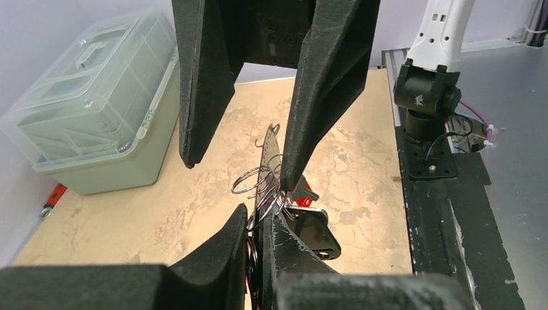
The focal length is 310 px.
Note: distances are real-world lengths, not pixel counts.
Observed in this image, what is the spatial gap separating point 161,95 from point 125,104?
0.11m

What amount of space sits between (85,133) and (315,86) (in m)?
0.53

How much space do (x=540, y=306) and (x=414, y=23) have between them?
593 millimetres

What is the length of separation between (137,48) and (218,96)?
594 millimetres

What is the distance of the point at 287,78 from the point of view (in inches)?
31.13

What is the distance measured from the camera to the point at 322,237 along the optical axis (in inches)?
6.25

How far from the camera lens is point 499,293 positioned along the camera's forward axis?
0.36 metres

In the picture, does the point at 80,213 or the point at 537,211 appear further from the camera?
the point at 80,213

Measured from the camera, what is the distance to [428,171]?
494mm

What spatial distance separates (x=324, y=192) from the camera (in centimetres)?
52.8

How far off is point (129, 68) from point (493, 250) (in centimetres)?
66.7

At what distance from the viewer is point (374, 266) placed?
16.73 inches

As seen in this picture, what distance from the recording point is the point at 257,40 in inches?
6.76

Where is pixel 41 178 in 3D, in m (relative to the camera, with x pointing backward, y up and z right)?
(-0.688, -0.053, -0.514)

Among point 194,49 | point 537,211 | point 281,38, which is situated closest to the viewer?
point 194,49

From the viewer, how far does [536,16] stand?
0.61 metres

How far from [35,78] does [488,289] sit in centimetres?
90.4

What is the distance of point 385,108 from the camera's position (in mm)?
633

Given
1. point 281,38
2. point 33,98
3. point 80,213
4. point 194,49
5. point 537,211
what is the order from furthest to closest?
point 80,213
point 33,98
point 537,211
point 281,38
point 194,49

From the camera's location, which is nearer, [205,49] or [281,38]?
[205,49]

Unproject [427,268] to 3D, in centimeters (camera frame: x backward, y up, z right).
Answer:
(-40.4, -14.9, 20.1)

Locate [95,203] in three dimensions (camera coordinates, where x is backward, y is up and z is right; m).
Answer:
(-0.644, -0.101, -0.370)

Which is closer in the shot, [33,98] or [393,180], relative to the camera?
[393,180]
